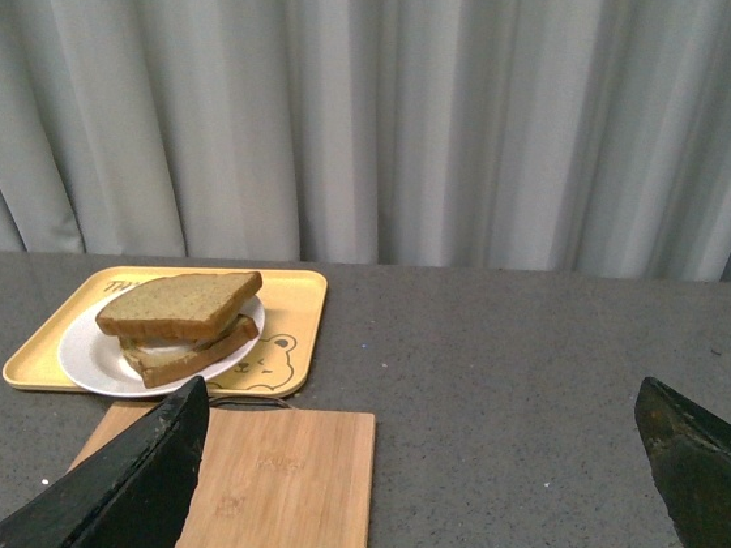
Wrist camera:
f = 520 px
range to the spot at (38, 185) - 27.2 inches.
the plate at (82, 363) distance from lens - 19.7 inches.
the spot at (666, 142) distance to camera - 24.0 inches.
the spot at (347, 441) vs the spot at (443, 324) nearer - The spot at (347, 441).
lens-to-spot at (283, 58) distance - 24.0 inches.
the spot at (63, 320) range from camera - 23.6 inches.
distance from camera to the spot at (208, 312) - 18.6 inches.
